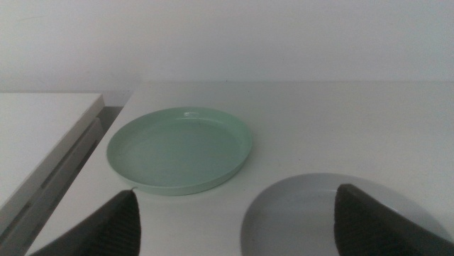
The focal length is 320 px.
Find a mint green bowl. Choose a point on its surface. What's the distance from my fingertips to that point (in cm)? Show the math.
Where the fingertips would meet: pixel (240, 207), depth ≈ 11.9 cm
Mint green bowl: pixel (179, 150), depth ≈ 43.8 cm
Ahead = object depth − fingertip depth = 43.8 − 11.9 = 31.9 cm
Right of the fingertips ≈ -7.4 cm
Down from the fingertips ≈ 0.0 cm
Distance = √(ahead² + right² + down²) = √(31.9² + (-7.4)² + 0.0²) = 32.7 cm
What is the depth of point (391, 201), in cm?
33.7
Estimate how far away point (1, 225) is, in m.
0.342
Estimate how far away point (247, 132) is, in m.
0.448
